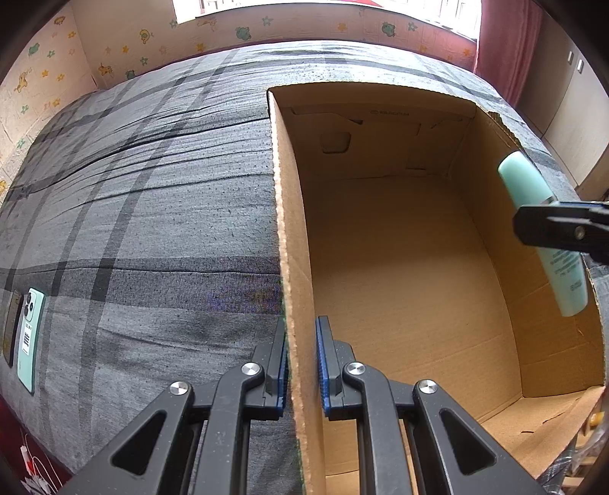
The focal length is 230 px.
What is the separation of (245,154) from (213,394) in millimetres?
283

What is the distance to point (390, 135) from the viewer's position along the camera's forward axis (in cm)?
19.8

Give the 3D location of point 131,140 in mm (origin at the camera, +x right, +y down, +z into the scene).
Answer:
(-338, -247, 331)

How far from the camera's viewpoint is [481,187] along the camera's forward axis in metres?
0.189

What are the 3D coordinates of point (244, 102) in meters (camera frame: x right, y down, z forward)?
(-0.104, -0.297, 0.352)

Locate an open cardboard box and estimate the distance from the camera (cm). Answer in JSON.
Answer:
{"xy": [400, 266], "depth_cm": 19.6}

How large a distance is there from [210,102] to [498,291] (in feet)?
1.832

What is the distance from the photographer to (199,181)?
0.260m

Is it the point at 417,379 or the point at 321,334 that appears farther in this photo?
the point at 417,379

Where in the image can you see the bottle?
(563,277)

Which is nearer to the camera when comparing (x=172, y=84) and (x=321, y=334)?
(x=321, y=334)

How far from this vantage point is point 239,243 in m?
0.215

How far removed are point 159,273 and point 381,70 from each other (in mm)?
644

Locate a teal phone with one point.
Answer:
[30, 316]

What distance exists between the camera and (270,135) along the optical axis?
292 mm

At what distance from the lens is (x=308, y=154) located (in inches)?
8.40

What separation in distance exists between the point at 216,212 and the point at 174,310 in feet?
0.362

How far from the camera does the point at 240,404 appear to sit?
62mm

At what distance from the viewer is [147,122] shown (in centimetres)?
35.7

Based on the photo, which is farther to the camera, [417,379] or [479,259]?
[479,259]
